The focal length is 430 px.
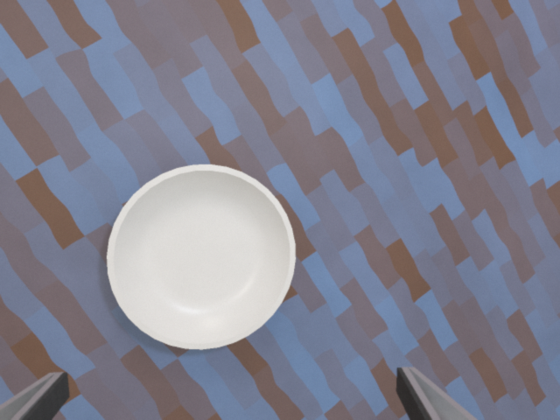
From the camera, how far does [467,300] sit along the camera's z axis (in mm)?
278

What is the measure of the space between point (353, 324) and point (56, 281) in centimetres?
16.6

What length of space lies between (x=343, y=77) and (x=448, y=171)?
3.52 inches

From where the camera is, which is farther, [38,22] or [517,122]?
[517,122]

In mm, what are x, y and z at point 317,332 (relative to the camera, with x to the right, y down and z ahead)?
(22, 72, 253)

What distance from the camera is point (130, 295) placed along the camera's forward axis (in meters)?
0.213

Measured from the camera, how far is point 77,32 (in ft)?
0.694

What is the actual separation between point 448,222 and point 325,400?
0.133m

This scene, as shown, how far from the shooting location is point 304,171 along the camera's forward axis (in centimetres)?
24.5

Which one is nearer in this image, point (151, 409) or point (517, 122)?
point (151, 409)

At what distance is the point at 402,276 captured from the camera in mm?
265

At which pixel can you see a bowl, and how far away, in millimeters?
(201, 256), 229 millimeters

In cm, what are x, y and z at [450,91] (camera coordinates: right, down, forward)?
(10.6, -7.4, 26.6)

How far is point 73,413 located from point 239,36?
0.711 ft

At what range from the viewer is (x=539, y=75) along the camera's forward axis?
0.927 ft

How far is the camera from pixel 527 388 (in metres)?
0.295

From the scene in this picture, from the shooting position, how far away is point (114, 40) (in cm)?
21.6
